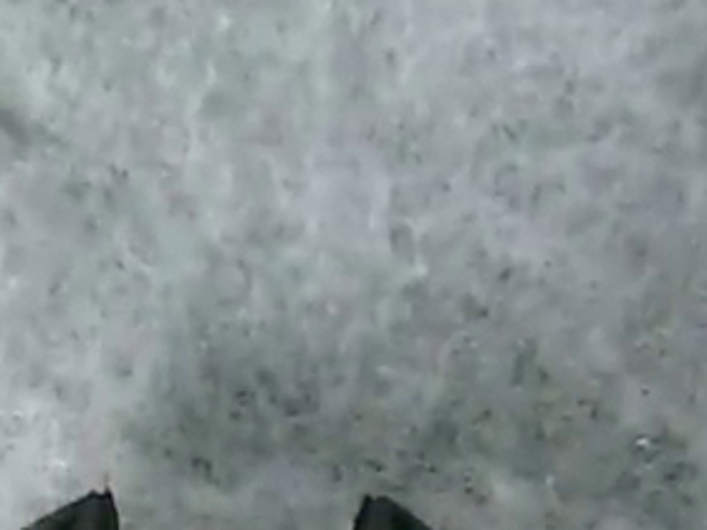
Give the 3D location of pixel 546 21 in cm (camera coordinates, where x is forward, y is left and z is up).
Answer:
(13.0, -2.0, 2.6)

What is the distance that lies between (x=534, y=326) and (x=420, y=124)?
2.6 centimetres

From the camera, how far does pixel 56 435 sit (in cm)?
12.7

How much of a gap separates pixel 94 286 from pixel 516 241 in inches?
1.86

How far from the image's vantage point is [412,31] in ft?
0.417

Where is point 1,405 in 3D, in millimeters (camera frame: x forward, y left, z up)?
(125, 40, -16)

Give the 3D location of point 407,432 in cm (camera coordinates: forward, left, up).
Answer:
(13.4, -0.6, -1.9)

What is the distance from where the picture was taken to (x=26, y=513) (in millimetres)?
127

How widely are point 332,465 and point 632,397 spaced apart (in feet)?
0.115

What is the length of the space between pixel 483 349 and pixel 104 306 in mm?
43

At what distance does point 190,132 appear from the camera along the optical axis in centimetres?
12.5

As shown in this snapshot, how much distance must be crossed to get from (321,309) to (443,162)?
0.021 m

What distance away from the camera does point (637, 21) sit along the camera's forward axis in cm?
13.1

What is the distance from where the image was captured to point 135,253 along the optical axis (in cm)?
12.5

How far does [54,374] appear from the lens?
0.126 metres

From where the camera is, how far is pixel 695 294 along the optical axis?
13.7cm

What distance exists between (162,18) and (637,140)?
5.3 centimetres

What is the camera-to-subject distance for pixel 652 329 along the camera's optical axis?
13.7 centimetres
